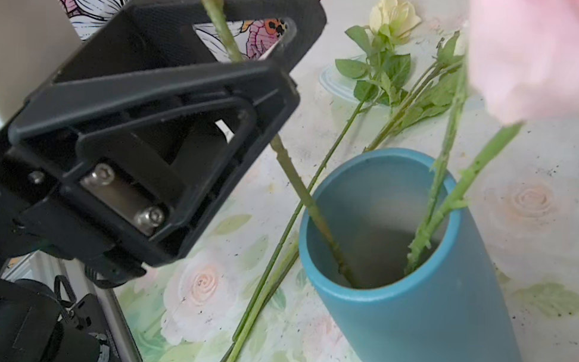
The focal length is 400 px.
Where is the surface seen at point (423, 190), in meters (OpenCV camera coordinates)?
(0.062, 0.005, 0.177)

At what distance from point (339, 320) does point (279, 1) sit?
0.394ft

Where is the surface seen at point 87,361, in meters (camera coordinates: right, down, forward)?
(-0.208, 0.178, 0.448)

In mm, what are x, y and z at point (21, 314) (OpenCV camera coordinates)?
(-240, 114, 396)

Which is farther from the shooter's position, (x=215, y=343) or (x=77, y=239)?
(x=215, y=343)

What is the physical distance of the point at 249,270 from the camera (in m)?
0.471

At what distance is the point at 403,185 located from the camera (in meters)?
0.183

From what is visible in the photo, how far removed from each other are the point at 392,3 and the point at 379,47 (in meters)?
0.061

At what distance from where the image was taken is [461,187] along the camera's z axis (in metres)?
0.138

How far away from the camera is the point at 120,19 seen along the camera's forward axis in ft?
0.561

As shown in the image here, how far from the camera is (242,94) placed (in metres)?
0.118

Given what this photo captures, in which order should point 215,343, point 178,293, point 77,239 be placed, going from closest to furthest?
point 77,239, point 215,343, point 178,293

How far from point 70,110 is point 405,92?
0.444 meters

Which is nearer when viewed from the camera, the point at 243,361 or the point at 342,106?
the point at 243,361

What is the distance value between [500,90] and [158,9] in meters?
0.141

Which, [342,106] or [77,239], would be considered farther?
[342,106]

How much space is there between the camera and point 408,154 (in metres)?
0.171

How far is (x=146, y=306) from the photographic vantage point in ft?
1.695

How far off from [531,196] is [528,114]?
347 millimetres

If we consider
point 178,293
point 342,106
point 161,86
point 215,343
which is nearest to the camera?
point 161,86

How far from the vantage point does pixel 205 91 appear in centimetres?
11.8

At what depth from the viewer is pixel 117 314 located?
53.1 cm

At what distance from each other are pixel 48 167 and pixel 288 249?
34.9cm
